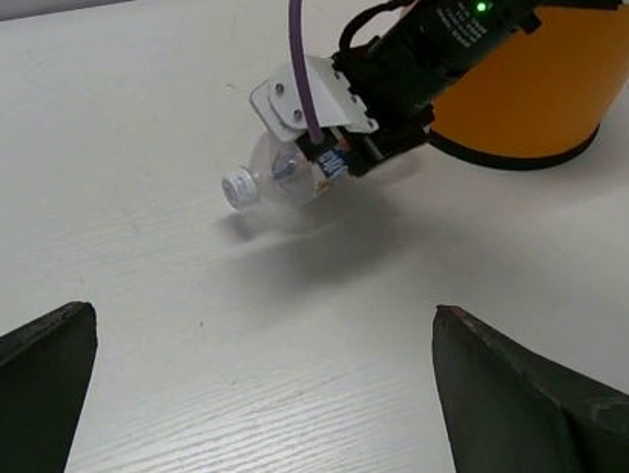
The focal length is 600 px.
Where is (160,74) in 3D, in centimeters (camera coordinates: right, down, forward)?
(-15.7, -16.5, 60.9)

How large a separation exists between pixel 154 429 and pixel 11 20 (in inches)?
18.99

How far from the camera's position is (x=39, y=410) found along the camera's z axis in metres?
0.114

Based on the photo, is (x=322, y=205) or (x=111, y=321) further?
(x=322, y=205)

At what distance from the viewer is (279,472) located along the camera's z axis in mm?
397

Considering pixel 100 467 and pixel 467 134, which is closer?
pixel 100 467

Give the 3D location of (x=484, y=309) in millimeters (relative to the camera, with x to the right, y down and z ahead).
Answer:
(136, 59, 490)

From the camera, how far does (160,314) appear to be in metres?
0.453

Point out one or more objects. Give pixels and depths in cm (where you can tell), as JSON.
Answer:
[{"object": "held bottle", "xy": [272, 175], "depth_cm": 46.7}, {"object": "bin", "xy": [556, 77], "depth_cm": 50.4}, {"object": "purple cable", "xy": [296, 16]}]

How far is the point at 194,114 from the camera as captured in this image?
58.1 cm

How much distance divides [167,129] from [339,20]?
0.838ft

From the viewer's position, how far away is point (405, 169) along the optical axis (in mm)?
571

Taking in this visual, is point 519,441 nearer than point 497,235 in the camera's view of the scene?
Yes

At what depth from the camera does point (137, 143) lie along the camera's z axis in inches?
21.70

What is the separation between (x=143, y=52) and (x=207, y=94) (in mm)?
92

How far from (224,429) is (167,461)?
0.043 meters

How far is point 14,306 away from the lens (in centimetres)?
44.2

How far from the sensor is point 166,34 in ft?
2.125
